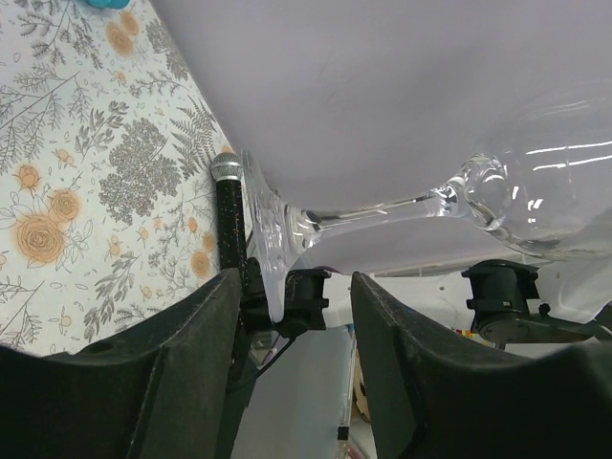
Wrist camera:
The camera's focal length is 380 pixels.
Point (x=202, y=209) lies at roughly 556 millimeters from the camera.
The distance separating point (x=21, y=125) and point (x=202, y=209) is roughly 255 millimeters.
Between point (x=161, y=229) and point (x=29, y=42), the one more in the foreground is point (x=29, y=42).
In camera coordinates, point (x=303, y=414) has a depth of 727 millimeters.
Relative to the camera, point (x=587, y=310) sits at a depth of 423 millimeters.
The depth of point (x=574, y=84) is 531 millimeters.
